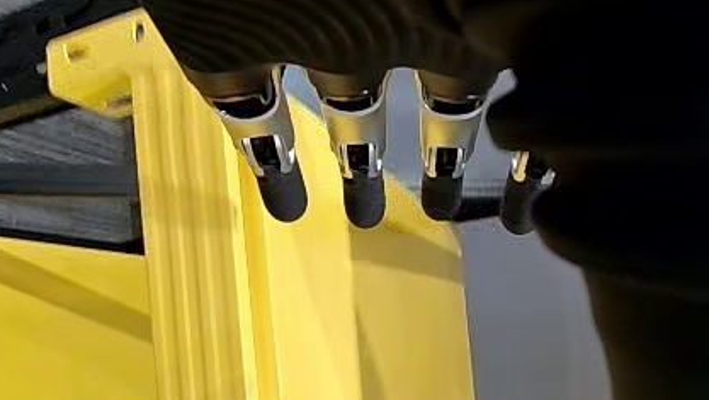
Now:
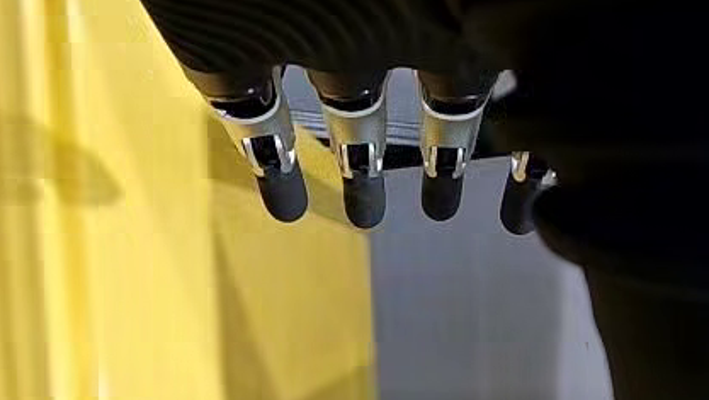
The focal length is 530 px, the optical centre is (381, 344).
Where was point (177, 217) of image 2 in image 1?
[330, 302]
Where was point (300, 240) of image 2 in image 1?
[415, 301]
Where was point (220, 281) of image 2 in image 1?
[360, 356]
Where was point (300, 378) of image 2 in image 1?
out of view
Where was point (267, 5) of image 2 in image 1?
on the gripper
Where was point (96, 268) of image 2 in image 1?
[279, 366]
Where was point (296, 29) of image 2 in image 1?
on the gripper
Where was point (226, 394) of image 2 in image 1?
out of view
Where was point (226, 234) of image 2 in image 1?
[364, 309]
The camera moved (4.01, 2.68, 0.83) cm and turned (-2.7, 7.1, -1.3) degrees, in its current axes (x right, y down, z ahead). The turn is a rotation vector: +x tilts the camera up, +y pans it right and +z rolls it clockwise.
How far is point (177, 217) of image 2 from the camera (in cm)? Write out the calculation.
In image 1: (330, 302)
Lens distortion: small
Without the rotation = (330, 302) rotated by (2.7, -7.1, 1.3) degrees = (263, 274)
Shift in x = 263 - 177 = 86 px
Pixels from centre = 263 - 381 = -118 px
Depth = (focal length * move right - pixels from centre * move ahead) / shift = (530 * 4.01 - (-118) * 0.83) / 86 = (2125.3 - (-97.94)) / 86 = 2223.24 / 86 = 25.9 cm
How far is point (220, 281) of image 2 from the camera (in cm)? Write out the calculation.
In image 1: (360, 356)
Lens distortion: small
Without the rotation = (360, 356) rotated by (2.7, -7.1, 1.3) degrees = (294, 330)
Shift in x = 294 - 220 = 74 px
Pixels from centre = 294 - 381 = -87 px
Depth = (focal length * move right - pixels from centre * move ahead) / shift = (530 * 4.01 - (-87) * 0.83) / 74 = (2125.3 - (-72.21)) / 74 = 2197.51 / 74 = 29.7 cm
